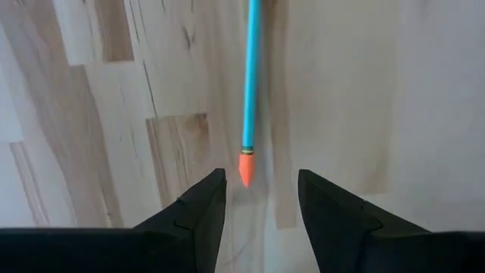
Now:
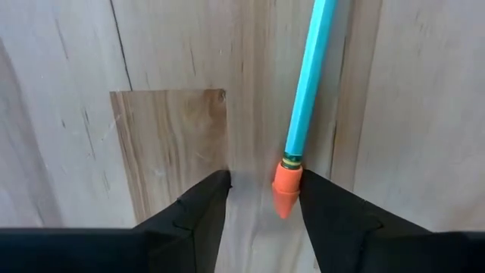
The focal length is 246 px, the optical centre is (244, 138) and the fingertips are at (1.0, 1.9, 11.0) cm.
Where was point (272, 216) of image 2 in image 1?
[243, 189]
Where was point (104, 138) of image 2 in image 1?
[142, 146]
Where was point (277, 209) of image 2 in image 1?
[243, 182]
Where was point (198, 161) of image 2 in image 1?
[194, 156]
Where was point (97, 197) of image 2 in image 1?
[137, 181]
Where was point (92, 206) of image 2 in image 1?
[134, 188]
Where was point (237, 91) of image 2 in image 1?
[213, 113]
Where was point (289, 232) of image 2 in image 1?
[256, 199]
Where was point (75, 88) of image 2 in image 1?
[127, 118]
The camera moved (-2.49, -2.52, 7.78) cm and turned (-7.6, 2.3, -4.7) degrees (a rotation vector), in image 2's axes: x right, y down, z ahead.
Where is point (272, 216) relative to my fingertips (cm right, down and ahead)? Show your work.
Match in image 1: (243, 189)
Lens distortion: small
Corrected for the turn = (243, 189) rotated by (7.6, -2.3, 4.7) degrees = (230, 155)
Disparity in y = 155 - 216 = -61 px
Pixels from centre = 155 - 138 = 17 px
Depth = (focal length * move down - pixels from centre * move ahead) / disparity = (246 * (-2.52) - 17 * 7.78) / (-61) = (-619.92 - 132.26) / (-61) = -752.18 / (-61) = 12.3 cm
Right of the camera = (x - centre x) * depth / focal length = (272 - 244) * 12.3 / 246 = 1.4 cm
Down from the camera = (y - centre y) * depth / focal length = (216 - 138) * 12.3 / 246 = 3.9 cm
Offset = (right, down, depth) - fingertips = (1.4, 3.9, 12.3) - (1.0, 1.9, 11.0) = (0.4, 2.0, 1.3) cm
Between the fingers? no
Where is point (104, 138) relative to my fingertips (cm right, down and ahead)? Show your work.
Match in image 1: (142, 146)
Lens distortion: small
Corrected for the turn = (142, 146) rotated by (7.6, -2.3, 4.7) degrees = (131, 104)
Disparity in y = 104 - 138 = -34 px
Pixels from centre = 104 - 138 = -34 px
Depth = (focal length * move down - pixels from centre * move ahead) / disparity = (246 * (-2.52) - (-34) * 7.78) / (-34) = (-619.92 - (-264.52)) / (-34) = -355.4 / (-34) = 10.5 cm
Right of the camera = (x - centre x) * depth / focal length = (104 - 244) * 10.5 / 246 = -6.0 cm
Down from the camera = (y - centre y) * depth / focal length = (138 - 138) * 10.5 / 246 = 0.0 cm
Offset = (right, down, depth) - fingertips = (-6.0, 0.0, 10.5) - (1.0, 1.9, 11.0) = (-7.0, -1.9, -0.5) cm
Between the fingers? no
